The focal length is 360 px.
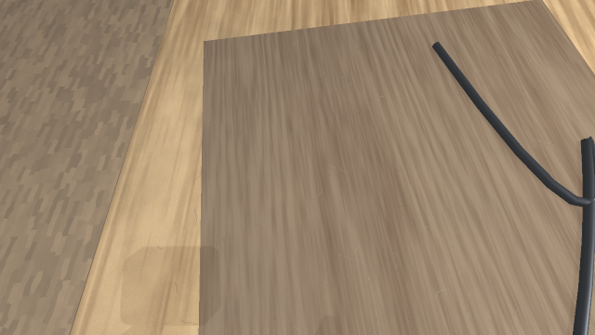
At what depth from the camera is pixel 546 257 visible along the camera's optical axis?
22.4 centimetres

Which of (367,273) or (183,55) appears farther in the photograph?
(183,55)

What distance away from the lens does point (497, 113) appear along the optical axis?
10.97 inches

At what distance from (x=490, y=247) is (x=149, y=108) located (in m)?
0.278

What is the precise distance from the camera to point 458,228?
0.236m

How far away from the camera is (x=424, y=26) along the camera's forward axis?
1.083 feet

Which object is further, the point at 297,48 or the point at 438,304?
the point at 297,48

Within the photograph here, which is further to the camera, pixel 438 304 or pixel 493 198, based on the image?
pixel 493 198

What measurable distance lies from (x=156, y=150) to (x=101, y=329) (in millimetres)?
129

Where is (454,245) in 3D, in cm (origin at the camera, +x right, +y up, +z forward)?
(10.1, -5.0, 23.1)

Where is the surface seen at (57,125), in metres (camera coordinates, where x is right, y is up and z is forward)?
(-0.820, 0.144, 1.220)

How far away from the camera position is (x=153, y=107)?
0.987 ft

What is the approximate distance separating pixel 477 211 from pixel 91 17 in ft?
5.633

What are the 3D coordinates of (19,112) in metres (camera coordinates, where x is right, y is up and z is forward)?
(-0.980, 0.195, 1.257)

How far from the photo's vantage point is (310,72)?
0.310 metres

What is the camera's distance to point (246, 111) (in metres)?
0.293

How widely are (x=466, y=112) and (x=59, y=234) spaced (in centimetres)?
112.7

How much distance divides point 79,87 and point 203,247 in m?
1.330

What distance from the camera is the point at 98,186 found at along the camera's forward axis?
3.590 feet

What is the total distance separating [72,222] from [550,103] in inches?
45.78

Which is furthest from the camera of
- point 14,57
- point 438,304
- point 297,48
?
point 14,57

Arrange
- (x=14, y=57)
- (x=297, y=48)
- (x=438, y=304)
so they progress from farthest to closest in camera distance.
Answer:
(x=14, y=57) > (x=297, y=48) > (x=438, y=304)

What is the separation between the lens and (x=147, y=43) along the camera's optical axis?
54.88 inches
